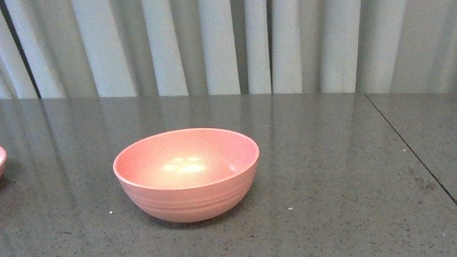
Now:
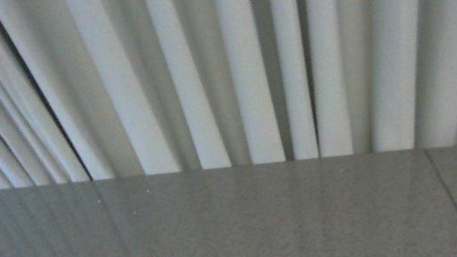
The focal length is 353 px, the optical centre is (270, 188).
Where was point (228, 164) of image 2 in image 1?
[186, 93]
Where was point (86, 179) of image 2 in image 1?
[33, 97]
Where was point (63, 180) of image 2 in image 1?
[8, 96]
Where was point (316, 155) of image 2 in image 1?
[269, 92]
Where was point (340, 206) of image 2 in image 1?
[289, 119]
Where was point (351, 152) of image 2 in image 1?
[301, 91]
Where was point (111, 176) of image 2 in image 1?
[62, 96]
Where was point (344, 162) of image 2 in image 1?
[294, 99]
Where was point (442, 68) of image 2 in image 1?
[381, 20]
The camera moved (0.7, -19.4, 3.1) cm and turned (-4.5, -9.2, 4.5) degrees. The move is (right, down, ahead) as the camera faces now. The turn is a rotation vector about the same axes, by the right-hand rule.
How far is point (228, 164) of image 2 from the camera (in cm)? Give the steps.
Same point in image 1: (186, 93)
Lens distortion: small
Corrected for the turn = (186, 93) rotated by (4.5, 9.2, -4.5) degrees = (235, 70)
Disparity in y = 70 - 164 = -94 px
Pixels from centre = 70 - 188 = -118 px
Depth = (focal length * move down - pixels from centre * move ahead) / disparity = (353 * (-19.4) - (-118) * 3.1) / (-94) = (-6848.2 - (-365.8)) / (-94) = -6482.4 / (-94) = 69.0 cm
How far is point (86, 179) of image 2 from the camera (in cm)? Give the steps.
Same point in image 1: (33, 97)
Lens distortion: small
Corrected for the turn = (33, 97) rotated by (4.5, 9.2, -4.5) degrees = (97, 92)
Disparity in y = 92 - 179 = -87 px
Pixels from centre = 92 - 188 = -96 px
Depth = (focal length * move down - pixels from centre * move ahead) / disparity = (353 * (-19.4) - (-96) * 3.1) / (-87) = (-6848.2 - (-297.6)) / (-87) = -6550.6 / (-87) = 75.3 cm
